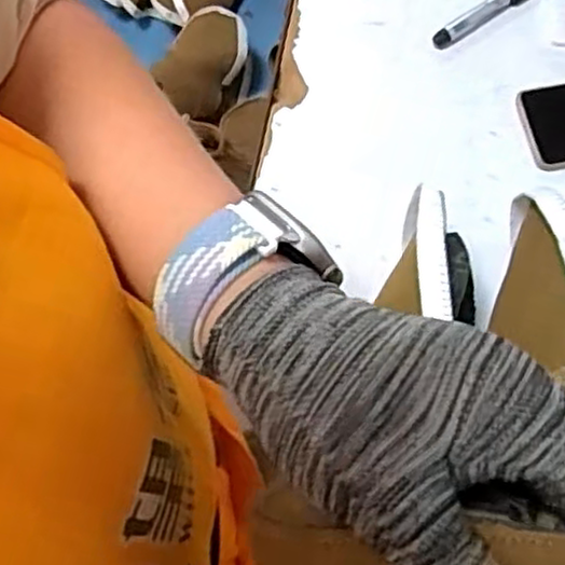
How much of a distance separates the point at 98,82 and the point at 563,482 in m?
0.228

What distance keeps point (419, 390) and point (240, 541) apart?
0.855 feet

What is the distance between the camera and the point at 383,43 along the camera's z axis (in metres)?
0.684

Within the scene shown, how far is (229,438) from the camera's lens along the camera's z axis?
1.504ft

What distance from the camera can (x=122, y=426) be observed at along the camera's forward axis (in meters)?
0.279

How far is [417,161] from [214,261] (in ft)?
1.430

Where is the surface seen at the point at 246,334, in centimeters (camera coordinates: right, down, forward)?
(-1.1, 1.6, 25.2)

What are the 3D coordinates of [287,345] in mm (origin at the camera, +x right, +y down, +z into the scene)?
(2, 19, 245)

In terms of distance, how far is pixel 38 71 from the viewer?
31.0 centimetres

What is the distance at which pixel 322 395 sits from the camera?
0.763 ft

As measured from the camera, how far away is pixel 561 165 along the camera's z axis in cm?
63.5

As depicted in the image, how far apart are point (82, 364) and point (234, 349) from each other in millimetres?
50

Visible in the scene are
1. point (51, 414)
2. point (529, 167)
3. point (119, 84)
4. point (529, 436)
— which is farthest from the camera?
point (529, 167)

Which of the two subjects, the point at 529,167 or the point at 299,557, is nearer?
the point at 299,557

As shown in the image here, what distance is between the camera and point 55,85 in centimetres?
30.9

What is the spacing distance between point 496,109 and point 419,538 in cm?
51.6

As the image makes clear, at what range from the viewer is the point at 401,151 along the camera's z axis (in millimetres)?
666

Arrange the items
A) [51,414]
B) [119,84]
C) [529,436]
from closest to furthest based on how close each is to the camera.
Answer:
[529,436], [51,414], [119,84]

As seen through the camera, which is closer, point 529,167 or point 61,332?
point 61,332

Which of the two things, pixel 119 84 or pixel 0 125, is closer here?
pixel 0 125

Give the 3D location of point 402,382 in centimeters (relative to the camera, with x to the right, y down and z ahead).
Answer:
(3.6, 2.9, 22.7)

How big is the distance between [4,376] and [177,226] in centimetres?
7.9

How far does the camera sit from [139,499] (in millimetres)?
291
